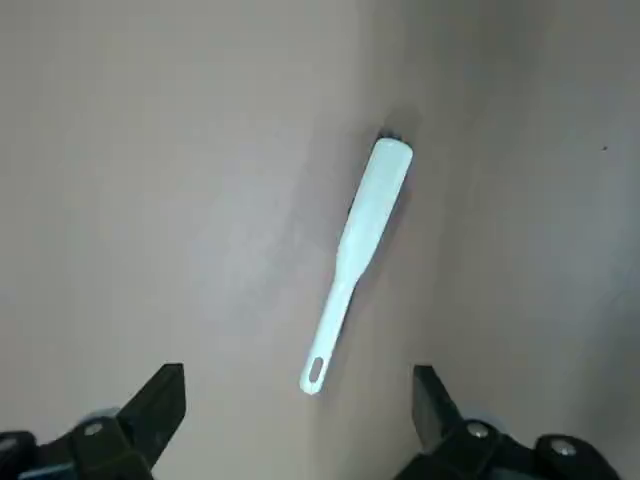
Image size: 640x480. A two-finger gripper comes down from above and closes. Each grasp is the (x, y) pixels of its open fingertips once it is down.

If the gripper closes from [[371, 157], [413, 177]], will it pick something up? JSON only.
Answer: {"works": false, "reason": "off_balance"}

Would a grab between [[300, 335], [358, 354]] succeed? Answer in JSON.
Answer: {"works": false, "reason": "off_balance"}

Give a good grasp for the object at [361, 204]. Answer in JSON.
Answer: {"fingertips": [[327, 250], [373, 266]]}

